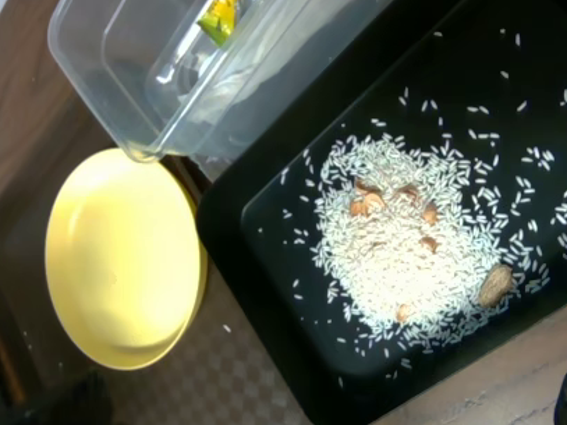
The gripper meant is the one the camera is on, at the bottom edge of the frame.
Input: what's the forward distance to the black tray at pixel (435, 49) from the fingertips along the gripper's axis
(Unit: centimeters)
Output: 23.8
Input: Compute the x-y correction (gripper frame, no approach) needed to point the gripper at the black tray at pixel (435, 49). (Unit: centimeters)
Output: 6.6 right, 6.5 up
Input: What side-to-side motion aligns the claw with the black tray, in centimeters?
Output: 6.6 right
